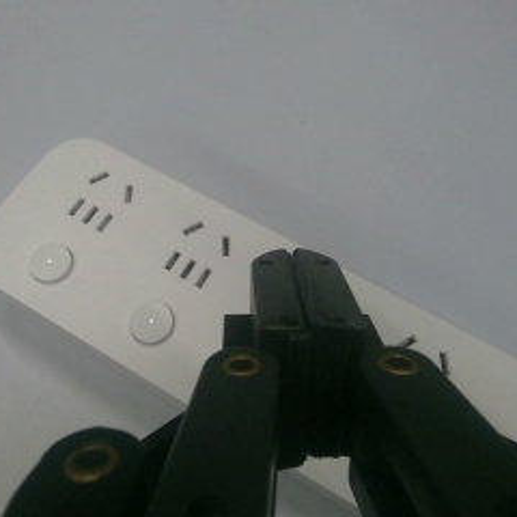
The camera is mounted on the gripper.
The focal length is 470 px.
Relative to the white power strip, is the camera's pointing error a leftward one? No.
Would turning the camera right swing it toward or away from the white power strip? Away from.
